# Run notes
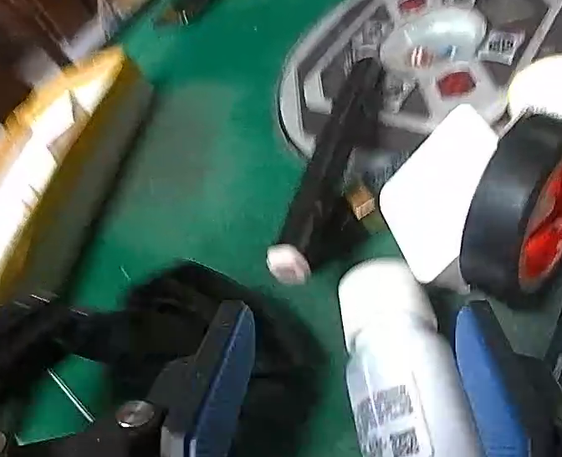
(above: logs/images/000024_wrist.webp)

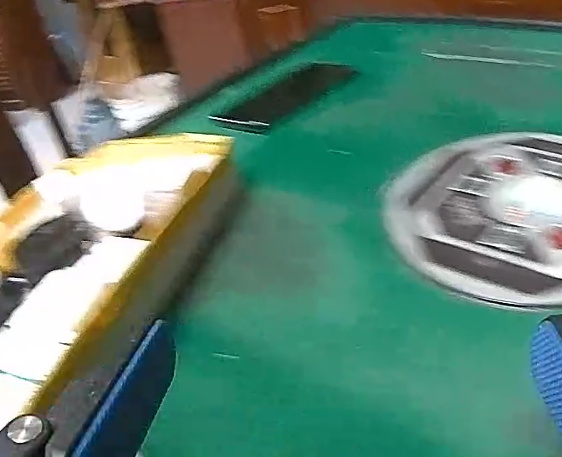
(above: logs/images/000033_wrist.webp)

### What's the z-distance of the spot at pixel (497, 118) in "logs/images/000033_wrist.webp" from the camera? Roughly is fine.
41 cm

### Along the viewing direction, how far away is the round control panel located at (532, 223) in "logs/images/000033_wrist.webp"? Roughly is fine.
29 cm

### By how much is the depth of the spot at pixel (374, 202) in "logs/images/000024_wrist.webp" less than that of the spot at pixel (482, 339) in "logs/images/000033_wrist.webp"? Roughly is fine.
3 cm

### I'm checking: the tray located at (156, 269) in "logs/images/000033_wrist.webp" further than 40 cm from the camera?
no

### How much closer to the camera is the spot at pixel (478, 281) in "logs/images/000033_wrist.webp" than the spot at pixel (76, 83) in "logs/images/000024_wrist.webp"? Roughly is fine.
14 cm

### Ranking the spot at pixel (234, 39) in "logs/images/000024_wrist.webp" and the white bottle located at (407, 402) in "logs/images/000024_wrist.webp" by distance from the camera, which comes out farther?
the spot at pixel (234, 39) in "logs/images/000024_wrist.webp"

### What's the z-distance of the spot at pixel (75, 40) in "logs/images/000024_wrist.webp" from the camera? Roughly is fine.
349 cm

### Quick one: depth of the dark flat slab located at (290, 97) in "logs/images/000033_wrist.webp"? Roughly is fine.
52 cm

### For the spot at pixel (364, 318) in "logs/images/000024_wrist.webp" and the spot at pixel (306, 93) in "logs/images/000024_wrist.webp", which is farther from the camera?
the spot at pixel (306, 93) in "logs/images/000024_wrist.webp"

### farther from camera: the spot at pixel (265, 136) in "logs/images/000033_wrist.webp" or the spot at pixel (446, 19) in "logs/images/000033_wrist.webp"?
the spot at pixel (446, 19) in "logs/images/000033_wrist.webp"

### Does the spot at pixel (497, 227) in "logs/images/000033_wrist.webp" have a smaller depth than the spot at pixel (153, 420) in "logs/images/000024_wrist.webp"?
no

